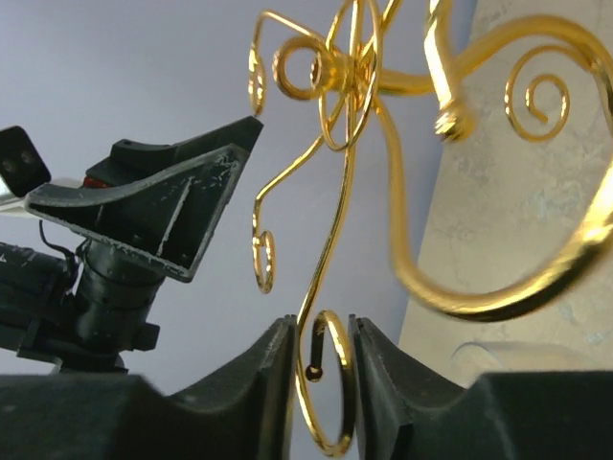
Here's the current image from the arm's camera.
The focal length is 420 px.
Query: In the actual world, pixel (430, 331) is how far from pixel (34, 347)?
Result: I get 0.509 m.
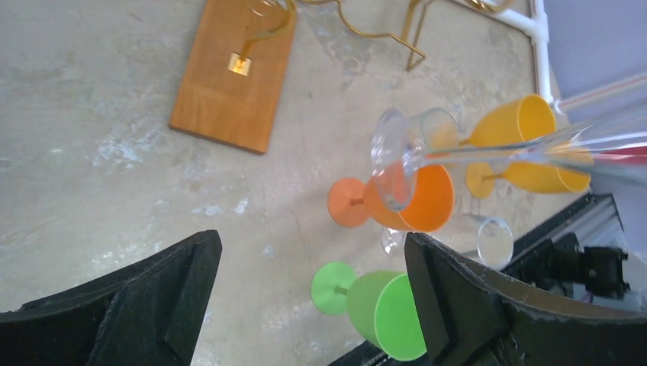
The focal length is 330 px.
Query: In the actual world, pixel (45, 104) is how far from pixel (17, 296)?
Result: I get 0.201 m.
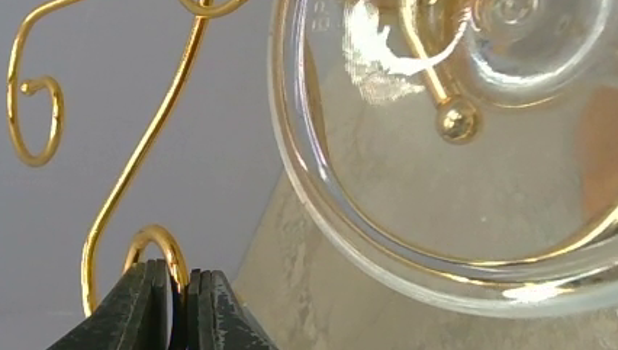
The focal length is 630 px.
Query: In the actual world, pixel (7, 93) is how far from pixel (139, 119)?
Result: I get 0.116 m.
